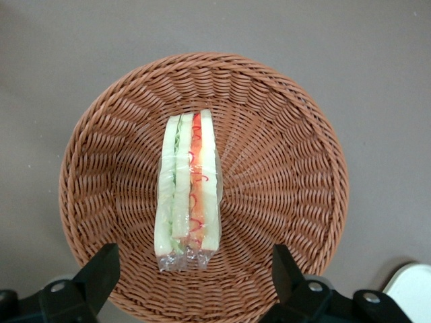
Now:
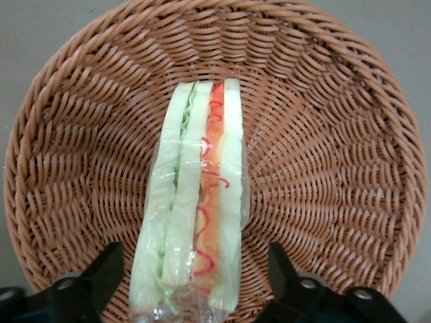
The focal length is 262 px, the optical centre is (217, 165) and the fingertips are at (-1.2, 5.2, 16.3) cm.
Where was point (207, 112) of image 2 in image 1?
[190, 134]
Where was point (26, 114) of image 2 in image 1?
[71, 149]
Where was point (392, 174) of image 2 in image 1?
[324, 161]
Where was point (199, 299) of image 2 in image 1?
[195, 246]
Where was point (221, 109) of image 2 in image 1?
[199, 131]
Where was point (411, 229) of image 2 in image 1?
[340, 197]
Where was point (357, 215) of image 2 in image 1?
[309, 194]
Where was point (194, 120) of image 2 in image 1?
[183, 140]
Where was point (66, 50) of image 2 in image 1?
[94, 105]
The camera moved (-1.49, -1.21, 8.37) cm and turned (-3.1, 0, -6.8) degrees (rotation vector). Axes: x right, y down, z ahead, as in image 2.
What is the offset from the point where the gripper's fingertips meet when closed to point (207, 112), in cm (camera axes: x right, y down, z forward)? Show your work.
Same point in image 1: (190, 134)
Lens distortion: small
Corrected for the turn = (190, 134) rotated by (3.1, 0, 6.8) degrees = (195, 117)
Parallax in x = 195 - 207 = -12 px
Pixels from centre = 195 - 217 = -22 px
Depth = (focal length * move right - pixels from centre * move ahead) / parallax = (262 * (-1.49) - (-22) * 8.37) / (-12) = (-390.38 - (-184.14)) / (-12) = -206.24 / (-12) = 17.2 cm
Right of the camera = (x - centre x) * depth / focal length = (207 - 217) * 17.2 / 262 = -0.7 cm
Down from the camera = (y - centre y) * depth / focal length = (112 - 165) * 17.2 / 262 = -3.5 cm
Offset = (right, down, depth) - fingertips = (-0.7, -3.5, 17.2) - (-1.2, 5.2, 16.3) = (0.5, -8.7, 0.9) cm
Between the fingers? no
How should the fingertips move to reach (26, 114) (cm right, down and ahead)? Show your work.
Same point in image 1: (71, 149)
Lens distortion: small
Corrected for the turn = (71, 149) rotated by (3.1, 0, 6.8) degrees = (74, 117)
Parallax in x = 74 - 26 = 48 px
Pixels from centre = 74 - 217 = -143 px
Depth = (focal length * move right - pixels from centre * move ahead) / parallax = (262 * (-1.49) - (-143) * 8.37) / 48 = (-390.38 - (-1196.91)) / 48 = 806.53 / 48 = 16.8 cm
Right of the camera = (x - centre x) * depth / focal length = (26 - 217) * 16.8 / 262 = -12.2 cm
Down from the camera = (y - centre y) * depth / focal length = (114 - 165) * 16.8 / 262 = -3.3 cm
Offset = (right, down, depth) - fingertips = (-12.2, -3.3, 16.8) - (-1.2, 5.2, 16.3) = (-11.0, -8.5, 0.5) cm
Between the fingers? no
